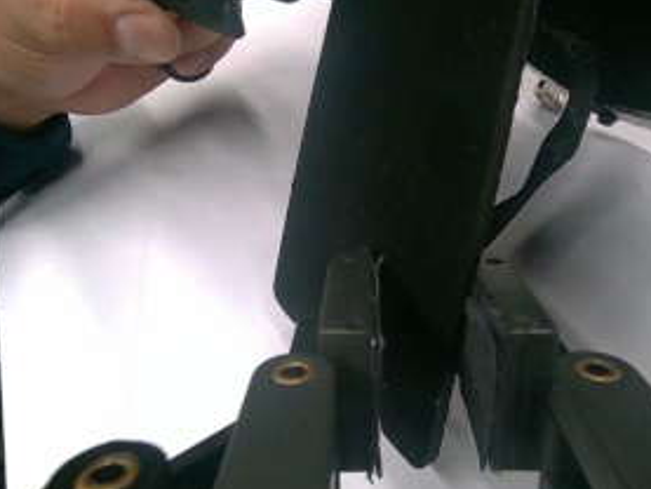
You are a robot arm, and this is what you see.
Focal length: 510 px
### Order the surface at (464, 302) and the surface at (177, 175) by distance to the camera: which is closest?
the surface at (464, 302)

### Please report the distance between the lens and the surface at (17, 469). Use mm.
about 170mm

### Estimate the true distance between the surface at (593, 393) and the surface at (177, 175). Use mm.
about 210mm

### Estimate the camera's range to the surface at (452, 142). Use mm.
about 79mm

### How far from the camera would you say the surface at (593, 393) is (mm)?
about 59mm

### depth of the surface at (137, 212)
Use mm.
about 232mm

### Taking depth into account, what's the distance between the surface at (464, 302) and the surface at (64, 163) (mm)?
about 265mm

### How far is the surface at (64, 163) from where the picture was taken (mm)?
about 286mm

